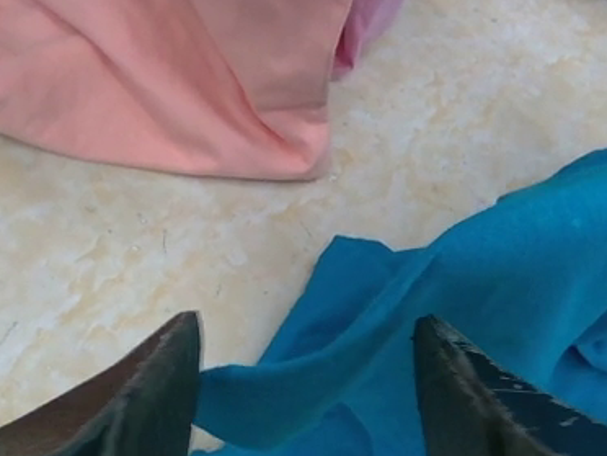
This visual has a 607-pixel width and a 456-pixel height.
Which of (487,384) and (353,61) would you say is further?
(353,61)

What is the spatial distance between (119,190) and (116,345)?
0.128 m

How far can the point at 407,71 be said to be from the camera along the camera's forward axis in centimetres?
61.6

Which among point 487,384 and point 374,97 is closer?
point 487,384

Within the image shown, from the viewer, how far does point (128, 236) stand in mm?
468

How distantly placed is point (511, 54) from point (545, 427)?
634 mm

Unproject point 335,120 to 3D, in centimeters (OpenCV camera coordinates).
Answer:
(2.8, -9.4, 56.5)

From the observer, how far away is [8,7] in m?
0.519

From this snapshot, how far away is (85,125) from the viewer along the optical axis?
495 mm

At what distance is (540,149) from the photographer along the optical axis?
1.922 ft

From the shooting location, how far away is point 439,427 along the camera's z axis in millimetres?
119

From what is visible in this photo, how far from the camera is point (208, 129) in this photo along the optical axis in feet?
1.611

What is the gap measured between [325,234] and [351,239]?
2.6 centimetres

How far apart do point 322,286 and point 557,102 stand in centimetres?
33.7

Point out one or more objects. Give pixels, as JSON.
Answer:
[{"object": "t-shirt", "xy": [558, 267]}]

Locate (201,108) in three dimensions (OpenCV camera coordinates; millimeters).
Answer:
(-78, -91, 493)

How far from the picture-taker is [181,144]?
1.634 ft

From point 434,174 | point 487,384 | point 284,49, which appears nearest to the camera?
point 487,384
